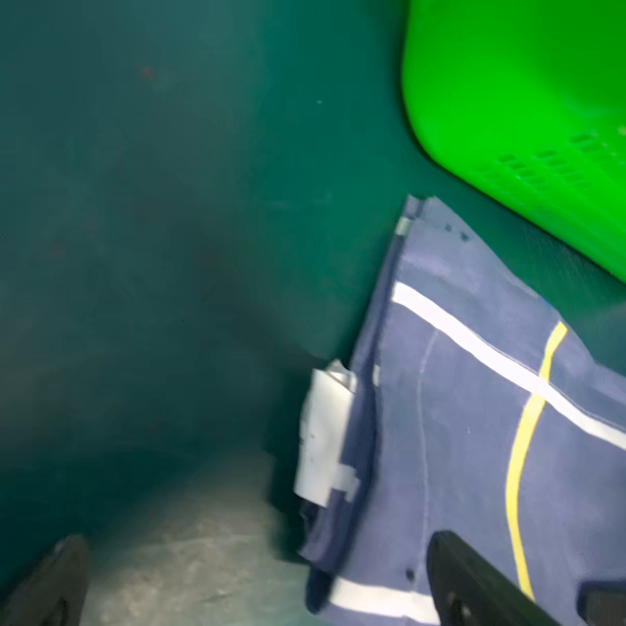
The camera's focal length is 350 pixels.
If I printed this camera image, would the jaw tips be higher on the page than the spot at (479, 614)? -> Yes.
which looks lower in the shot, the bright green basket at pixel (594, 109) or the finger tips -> The finger tips are lower in the shot.
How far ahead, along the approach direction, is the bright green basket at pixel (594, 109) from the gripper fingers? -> About 5.8 centimeters along the axis.
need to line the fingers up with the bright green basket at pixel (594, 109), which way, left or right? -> Right, as far as I can tell.
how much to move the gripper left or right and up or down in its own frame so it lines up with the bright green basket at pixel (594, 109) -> It's 10.0 centimeters right and 9.4 centimeters up.
